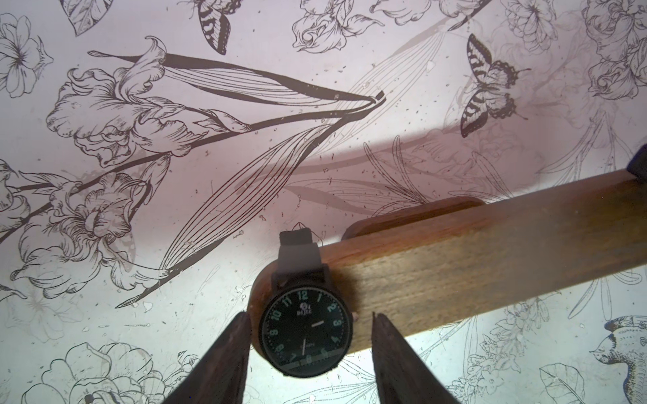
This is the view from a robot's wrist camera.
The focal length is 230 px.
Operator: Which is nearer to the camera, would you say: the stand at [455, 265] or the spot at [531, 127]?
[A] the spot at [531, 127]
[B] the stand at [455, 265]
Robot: B
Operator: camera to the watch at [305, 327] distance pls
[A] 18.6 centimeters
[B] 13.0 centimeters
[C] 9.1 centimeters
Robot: C
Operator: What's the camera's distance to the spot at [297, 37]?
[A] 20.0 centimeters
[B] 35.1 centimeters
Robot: A
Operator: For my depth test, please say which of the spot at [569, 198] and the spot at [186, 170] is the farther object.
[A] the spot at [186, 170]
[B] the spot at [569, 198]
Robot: A
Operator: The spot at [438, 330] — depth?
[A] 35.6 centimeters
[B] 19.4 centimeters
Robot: B
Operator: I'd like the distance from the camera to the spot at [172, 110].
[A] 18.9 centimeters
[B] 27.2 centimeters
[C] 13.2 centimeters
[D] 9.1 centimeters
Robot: A
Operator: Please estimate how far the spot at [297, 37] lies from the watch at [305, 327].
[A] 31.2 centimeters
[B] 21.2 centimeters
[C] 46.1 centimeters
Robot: B
